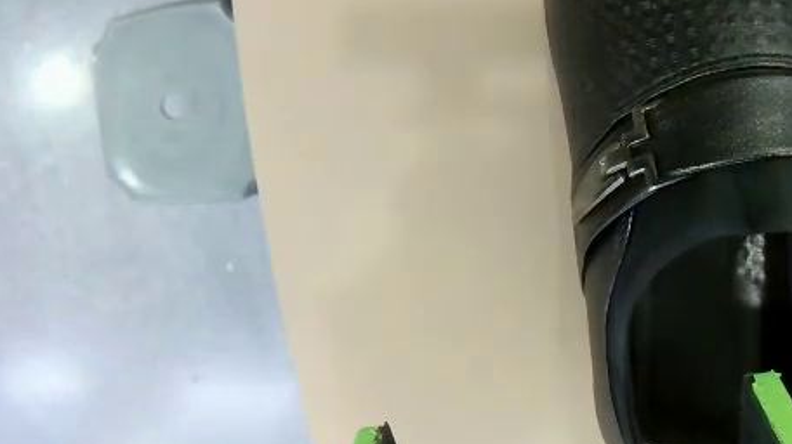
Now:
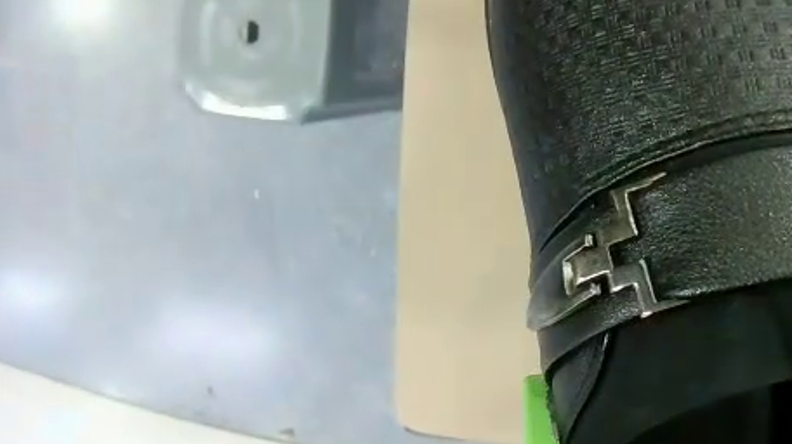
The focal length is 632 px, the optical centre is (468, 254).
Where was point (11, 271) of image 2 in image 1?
[4, 373]
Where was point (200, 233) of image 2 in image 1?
[181, 313]
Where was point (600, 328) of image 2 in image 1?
on the gripper
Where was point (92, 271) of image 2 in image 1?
[82, 364]
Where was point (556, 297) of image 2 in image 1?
on the gripper
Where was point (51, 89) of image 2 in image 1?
[8, 184]
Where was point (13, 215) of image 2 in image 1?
out of view
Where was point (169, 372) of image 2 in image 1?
out of view
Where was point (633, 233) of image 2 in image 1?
moved
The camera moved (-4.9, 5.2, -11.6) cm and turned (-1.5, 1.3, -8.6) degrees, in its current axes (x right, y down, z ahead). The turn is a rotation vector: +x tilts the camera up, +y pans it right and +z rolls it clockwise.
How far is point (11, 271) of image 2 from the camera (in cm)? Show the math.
In image 1: (4, 373)
Lens distortion: too large to triangulate
Depth by eye ≈ 167.7 cm
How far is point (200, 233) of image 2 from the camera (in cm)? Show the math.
In image 1: (181, 313)
Lens distortion: too large to triangulate
Depth by eye ≈ 149.1 cm
